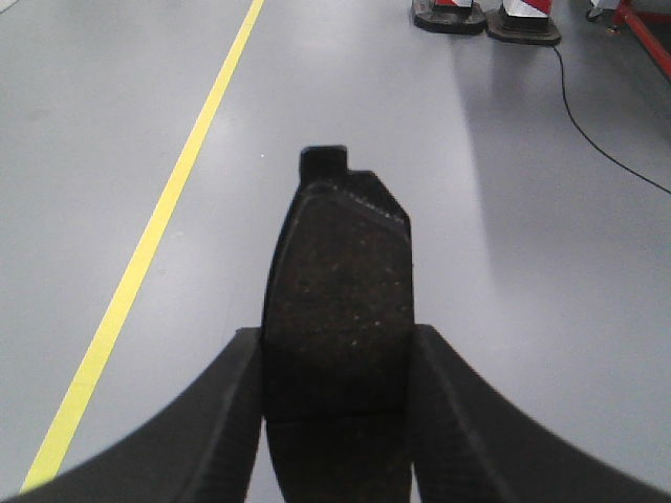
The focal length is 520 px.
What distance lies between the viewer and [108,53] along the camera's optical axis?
2233 millimetres

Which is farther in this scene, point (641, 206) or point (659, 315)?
point (641, 206)

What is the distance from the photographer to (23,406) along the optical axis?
3.716ft

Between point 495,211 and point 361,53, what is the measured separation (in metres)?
1.113

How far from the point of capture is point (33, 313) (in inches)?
50.83

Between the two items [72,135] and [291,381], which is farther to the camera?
[72,135]

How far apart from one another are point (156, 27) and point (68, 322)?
1.666 metres

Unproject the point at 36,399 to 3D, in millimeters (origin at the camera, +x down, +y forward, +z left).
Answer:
(362, 1144, 650)

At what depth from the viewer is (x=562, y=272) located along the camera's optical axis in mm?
1492

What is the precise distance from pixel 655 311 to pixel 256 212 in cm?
116.0

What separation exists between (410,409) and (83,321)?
1.344 metres

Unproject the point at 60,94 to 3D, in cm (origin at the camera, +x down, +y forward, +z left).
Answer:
(-53.3, 198.5, 103.7)

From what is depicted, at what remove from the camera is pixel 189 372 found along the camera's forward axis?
120.6 cm

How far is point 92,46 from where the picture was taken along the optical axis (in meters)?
2.270

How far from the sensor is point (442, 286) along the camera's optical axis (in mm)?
1433

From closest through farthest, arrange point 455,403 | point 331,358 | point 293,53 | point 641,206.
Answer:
point 455,403 → point 331,358 → point 641,206 → point 293,53

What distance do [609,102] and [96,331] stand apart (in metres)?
2.133

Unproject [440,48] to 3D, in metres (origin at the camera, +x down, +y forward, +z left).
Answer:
(-0.885, 2.469, -0.510)

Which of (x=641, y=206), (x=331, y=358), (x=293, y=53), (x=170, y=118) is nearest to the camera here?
(x=331, y=358)

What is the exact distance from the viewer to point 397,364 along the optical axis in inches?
4.71

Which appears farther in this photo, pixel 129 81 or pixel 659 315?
pixel 129 81

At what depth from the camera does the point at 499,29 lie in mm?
2589

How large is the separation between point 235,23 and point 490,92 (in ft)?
4.138
